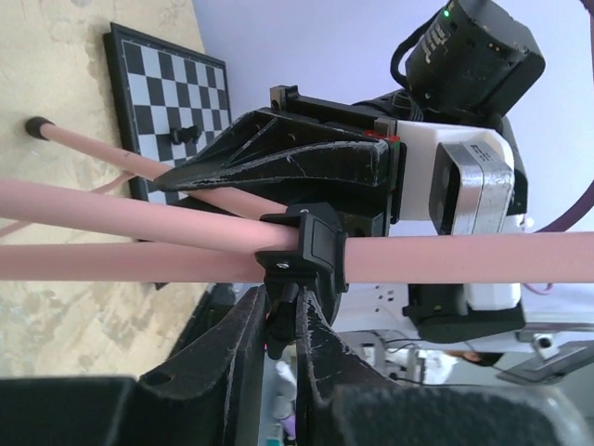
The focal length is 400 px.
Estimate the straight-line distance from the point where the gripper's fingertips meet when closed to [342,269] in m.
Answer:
0.026

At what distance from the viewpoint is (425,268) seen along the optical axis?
5.95 inches

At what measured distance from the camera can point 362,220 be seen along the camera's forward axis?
214 mm

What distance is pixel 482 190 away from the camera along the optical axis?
0.554ft

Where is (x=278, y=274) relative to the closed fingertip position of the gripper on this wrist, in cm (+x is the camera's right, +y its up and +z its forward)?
(0.1, 0.6, 0.1)

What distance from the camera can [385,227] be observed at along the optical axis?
22.2cm

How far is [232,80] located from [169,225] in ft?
2.180

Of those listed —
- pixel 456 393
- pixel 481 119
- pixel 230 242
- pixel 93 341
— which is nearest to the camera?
pixel 456 393

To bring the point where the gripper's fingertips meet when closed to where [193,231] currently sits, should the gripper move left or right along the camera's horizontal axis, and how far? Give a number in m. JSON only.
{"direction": "left", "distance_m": 0.029}

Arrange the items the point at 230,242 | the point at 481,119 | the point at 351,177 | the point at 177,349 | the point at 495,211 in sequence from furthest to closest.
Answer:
the point at 177,349 > the point at 481,119 > the point at 351,177 > the point at 495,211 > the point at 230,242

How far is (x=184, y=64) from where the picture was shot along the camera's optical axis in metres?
0.585

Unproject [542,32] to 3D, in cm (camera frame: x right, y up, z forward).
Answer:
(37.1, 28.7, 59.8)

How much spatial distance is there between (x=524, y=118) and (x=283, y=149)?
592mm

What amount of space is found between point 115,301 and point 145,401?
47.5 cm

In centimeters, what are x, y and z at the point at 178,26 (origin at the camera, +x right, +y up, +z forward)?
(-18.2, 30.2, 61.3)

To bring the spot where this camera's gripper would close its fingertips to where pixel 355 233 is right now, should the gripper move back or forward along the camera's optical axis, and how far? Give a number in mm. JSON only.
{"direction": "forward", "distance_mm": 73}

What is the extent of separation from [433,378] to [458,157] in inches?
33.22

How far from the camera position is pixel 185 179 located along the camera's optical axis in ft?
0.732

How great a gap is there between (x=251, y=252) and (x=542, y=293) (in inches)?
33.48

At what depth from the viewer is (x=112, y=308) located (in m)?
0.456

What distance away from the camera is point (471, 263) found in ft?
0.485

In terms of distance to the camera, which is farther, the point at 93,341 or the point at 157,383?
the point at 93,341

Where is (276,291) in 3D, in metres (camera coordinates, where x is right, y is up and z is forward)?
(-0.008, -0.025, 0.144)

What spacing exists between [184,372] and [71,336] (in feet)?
1.290

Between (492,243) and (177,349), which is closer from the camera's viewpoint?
(492,243)

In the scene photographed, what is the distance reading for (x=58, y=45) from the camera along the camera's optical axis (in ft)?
1.280

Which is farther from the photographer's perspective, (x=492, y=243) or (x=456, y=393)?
(x=492, y=243)
